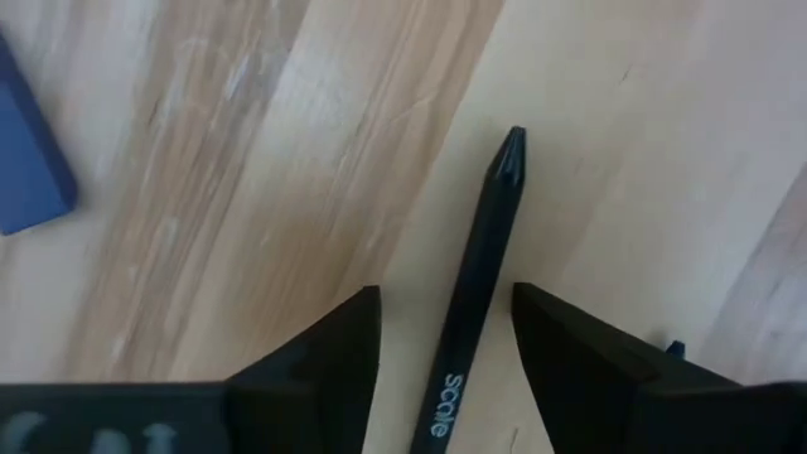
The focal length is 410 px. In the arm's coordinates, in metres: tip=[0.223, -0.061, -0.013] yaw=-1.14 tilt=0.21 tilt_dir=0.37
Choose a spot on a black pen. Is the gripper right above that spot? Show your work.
Black pen: pixel (473, 284)
Going straight down, the gripper lands at: (445, 302)
Offset right in the picture ≈ 0.006 m
Offset up in the picture ≈ 0.006 m
Picture right, in the arm's axes = (cos(yaw), sin(yaw)) = (cos(-1.14), sin(-1.14)) = (0.418, -0.909)
Picture up, in the arm's axes = (-sin(yaw), cos(yaw)) = (0.909, 0.418)
Move = offset right × picture right + offset up × picture up = 0.006 × (0.418, -0.909) + 0.006 × (0.909, 0.418) = (0.008, -0.003) m
Goal = tip + move = (0.223, -0.061) + (0.008, -0.003) = (0.231, -0.064) m
Length of the move = √(0.008² + (-0.003)²) = 0.009 m
Lined up (within 0.02 m)? 0.009 < 0.02, so yes
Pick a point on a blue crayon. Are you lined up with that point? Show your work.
Blue crayon: pixel (25, 159)
Going straight down, the gripper lands at: (445, 302)
Offset right in the picture ≈ -0.106 m
Offset up in the picture ≈ 0.038 m
Picture right, in the arm's axes = (cos(yaw), sin(yaw)) = (cos(-1.14), sin(-1.14)) = (0.418, -0.909)
Picture up, in the arm's axes = (-sin(yaw), cos(yaw)) = (0.909, 0.418)
Move = offset right × picture right + offset up × picture up = -0.106 × (0.418, -0.909) + 0.038 × (0.909, 0.418) = (-0.010, 0.112) m
Goal = tip + move = (0.223, -0.061) + (-0.010, 0.112) = (0.213, 0.051) m
Length of the move = √((-0.010)² + 0.112²) = 0.112 m
Lined up (within 0.02 m)? 0.112 ≥ 0.02, so no
